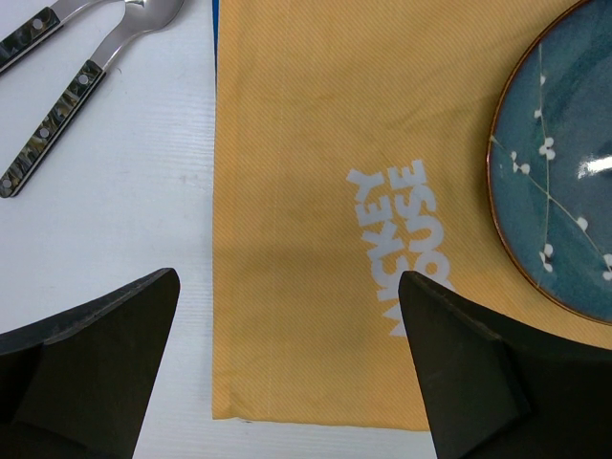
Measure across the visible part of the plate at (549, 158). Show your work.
Actual size ≈ 16.3 cm
Opposite edges: (549, 26), (549, 297)
Apparent size = 297 − 26 = 271 px
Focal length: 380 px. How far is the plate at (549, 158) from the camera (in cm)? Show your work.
Distance from the camera = focal length × actual size ÷ apparent size = 380 × 16.3 ÷ 271 = 22.9 cm
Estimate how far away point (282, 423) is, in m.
0.282
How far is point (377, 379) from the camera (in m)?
0.270
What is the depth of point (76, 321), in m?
0.091
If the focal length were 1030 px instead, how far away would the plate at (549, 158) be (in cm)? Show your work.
Distance from the camera = focal length × actual size ÷ apparent size = 1030 × 16.3 ÷ 271 = 62.0 cm
